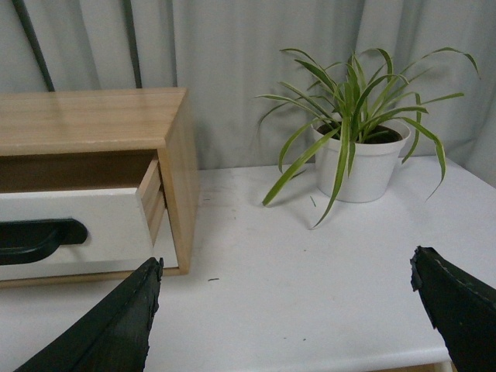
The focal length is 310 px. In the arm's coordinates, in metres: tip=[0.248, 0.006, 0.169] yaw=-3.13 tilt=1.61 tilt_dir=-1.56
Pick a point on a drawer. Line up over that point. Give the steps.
Drawer: pixel (92, 233)
Where the gripper would land: below the image
Offset right in the image ≈ -0.156 m
Offset up in the image ≈ 0.158 m
Image right, in the arm's axes = (cos(yaw), sin(yaw)) = (cos(-3.13), sin(-3.13)) = (-1.000, -0.012)
Image up, in the arm's axes = (-sin(yaw), cos(yaw)) = (0.012, -1.000)
Move = offset right × image right + offset up × image up = -0.156 × (-1.000, -0.012) + 0.158 × (0.012, -1.000) = (0.158, -0.156) m
Goal = tip + move = (0.248, 0.006) + (0.158, -0.156) = (0.406, -0.150) m
Distance to move = √(0.158² + (-0.156)²) = 0.222 m
Already lined up (within 0.02 m)? 0.222 ≥ 0.02, so no
